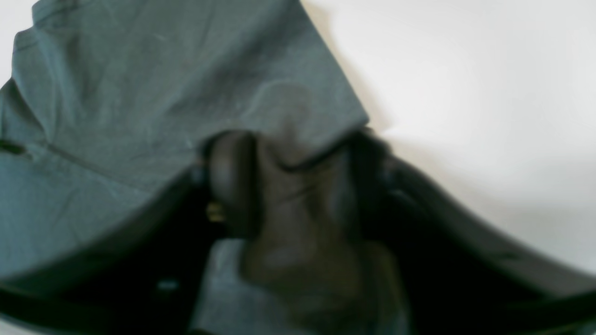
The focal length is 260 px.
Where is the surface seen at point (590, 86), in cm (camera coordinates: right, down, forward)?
(11.5, -3.2, 9.8)

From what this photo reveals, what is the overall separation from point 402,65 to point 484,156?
5.1 centimetres

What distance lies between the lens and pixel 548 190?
0.10 metres

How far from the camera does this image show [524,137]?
0.335ft

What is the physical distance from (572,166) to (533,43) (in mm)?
52

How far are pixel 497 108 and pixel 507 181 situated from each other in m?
0.03

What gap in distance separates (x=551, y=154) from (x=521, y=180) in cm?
1.5

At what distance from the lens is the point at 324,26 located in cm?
11.4

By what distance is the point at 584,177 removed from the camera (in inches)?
3.91

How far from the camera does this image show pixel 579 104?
0.325 feet

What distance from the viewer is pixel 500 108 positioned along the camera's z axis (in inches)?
4.07

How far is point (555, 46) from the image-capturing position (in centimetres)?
10.0

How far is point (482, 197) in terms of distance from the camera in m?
0.10

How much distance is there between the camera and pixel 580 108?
9.9 cm

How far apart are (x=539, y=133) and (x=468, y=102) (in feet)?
0.10

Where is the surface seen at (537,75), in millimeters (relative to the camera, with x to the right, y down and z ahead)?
(96, -37, 101)

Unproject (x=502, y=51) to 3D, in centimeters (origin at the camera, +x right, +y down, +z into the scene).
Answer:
(8.3, -4.8, 10.3)

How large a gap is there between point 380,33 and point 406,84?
2.5cm
